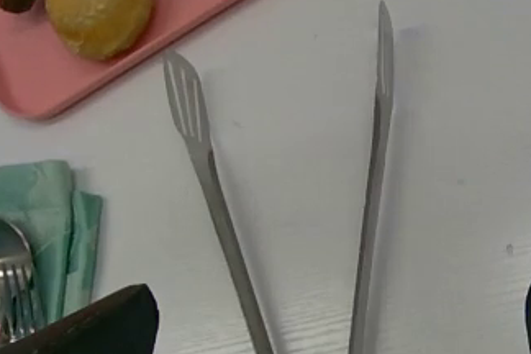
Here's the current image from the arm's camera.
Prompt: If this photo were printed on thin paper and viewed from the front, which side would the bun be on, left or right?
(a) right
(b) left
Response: (b) left

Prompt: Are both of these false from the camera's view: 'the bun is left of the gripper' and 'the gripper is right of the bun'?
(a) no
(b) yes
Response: (a) no

